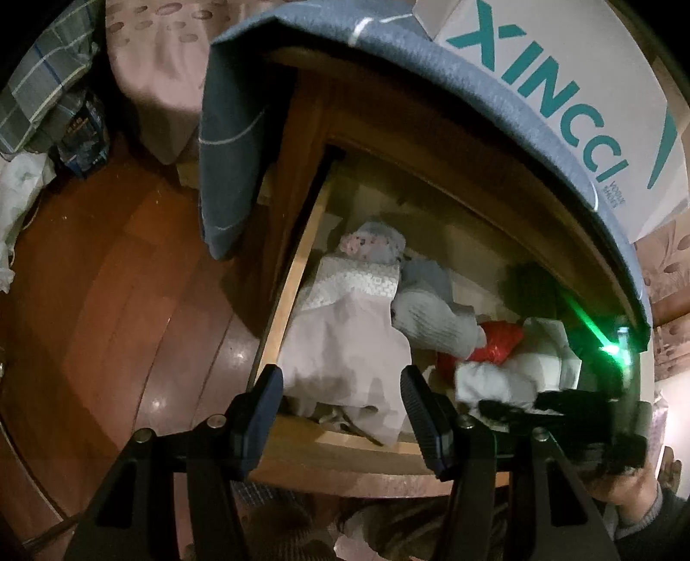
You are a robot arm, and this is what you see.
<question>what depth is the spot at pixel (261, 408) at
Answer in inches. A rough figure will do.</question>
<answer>3</answer>
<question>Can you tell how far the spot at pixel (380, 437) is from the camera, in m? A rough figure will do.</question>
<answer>0.17</answer>
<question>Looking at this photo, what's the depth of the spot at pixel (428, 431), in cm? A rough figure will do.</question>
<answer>8</answer>
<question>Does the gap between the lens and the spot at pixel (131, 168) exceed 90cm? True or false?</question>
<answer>false</answer>
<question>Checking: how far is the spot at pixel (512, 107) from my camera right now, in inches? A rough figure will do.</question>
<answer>3</answer>
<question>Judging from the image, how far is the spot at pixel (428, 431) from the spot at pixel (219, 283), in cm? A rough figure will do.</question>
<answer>52</answer>
